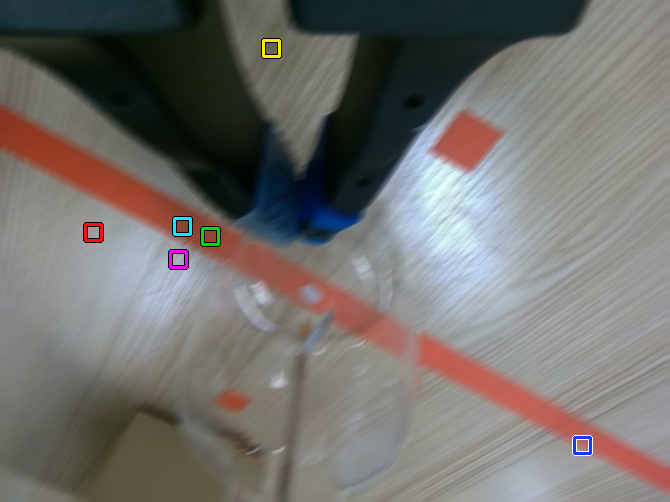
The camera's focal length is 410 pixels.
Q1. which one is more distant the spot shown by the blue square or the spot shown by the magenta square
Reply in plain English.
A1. Farther: the spot shown by the blue square

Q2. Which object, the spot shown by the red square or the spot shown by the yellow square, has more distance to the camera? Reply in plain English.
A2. My answer is the spot shown by the red square.

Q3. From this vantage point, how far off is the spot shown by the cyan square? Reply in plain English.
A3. 19.1 centimeters, roughly.

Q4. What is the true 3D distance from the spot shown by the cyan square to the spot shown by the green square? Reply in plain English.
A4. Somewhere around 1.4 centimeters.

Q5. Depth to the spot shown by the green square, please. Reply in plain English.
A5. Its depth is about 19.3 centimeters.

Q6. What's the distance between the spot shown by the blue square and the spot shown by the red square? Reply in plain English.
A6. They're about 32.1 centimeters apart.

